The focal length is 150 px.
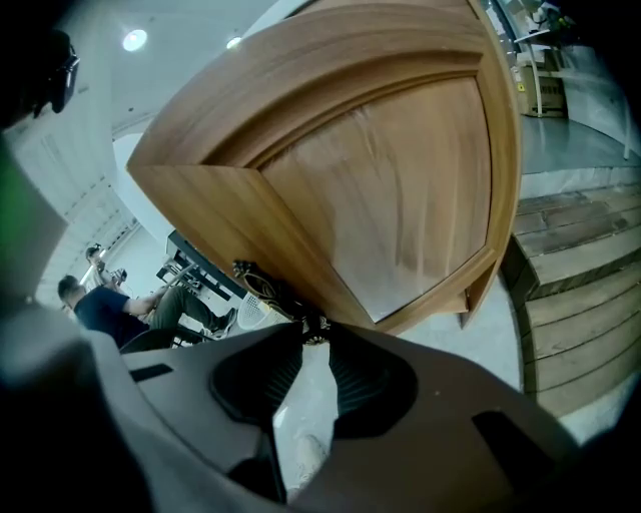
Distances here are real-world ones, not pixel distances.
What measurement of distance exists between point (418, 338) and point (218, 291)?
5.645 feet

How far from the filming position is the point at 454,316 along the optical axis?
0.415 meters

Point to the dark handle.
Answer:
(277, 294)

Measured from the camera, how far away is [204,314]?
0.920 meters

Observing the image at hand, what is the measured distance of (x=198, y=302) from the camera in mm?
911

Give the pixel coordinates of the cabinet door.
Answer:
(401, 190)

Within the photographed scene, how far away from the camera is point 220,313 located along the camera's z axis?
1335 mm

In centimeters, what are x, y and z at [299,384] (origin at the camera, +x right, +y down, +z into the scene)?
(-8.7, 57.3, 54.1)

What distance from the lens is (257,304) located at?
74.0cm

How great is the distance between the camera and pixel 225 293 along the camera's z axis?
146.1 cm

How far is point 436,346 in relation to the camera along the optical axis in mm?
395

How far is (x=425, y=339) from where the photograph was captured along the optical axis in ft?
1.418

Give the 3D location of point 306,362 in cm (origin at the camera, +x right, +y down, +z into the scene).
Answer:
(-5.8, 49.5, 60.5)

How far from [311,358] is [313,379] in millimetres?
94
